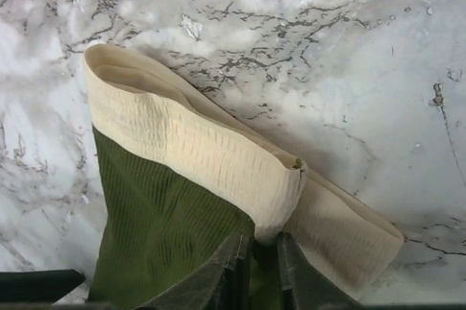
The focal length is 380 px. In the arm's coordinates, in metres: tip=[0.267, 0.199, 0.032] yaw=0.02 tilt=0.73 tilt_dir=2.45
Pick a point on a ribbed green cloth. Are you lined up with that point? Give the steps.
Ribbed green cloth: pixel (167, 223)
Spot straight below the gripper: (269, 236)
Gap right in the picture ~ -0.070 m
Gap up in the picture ~ -0.018 m (measured in the arm's xy plane; from this camera angle, the point appears above the landing spot)
Picture right, in the arm's axes = (cos(yaw), sin(yaw)) = (cos(0.02), sin(0.02)) = (1.000, 0.020)
Picture up, in the arm's axes = (-sin(yaw), cos(yaw)) = (-0.020, 1.000)
Move = gap right * picture right + gap up * picture up = -0.070 * (1.000, 0.020) + (-0.018) * (-0.020, 1.000) = (-0.070, -0.019) m
Goal = tip + move = (0.267, 0.199) + (-0.070, -0.019) = (0.197, 0.180) m
Distance to move = sqrt((-0.070)**2 + (-0.019)**2) = 0.073 m
Lined up (within 0.02 m)? 0.073 >= 0.02, so no
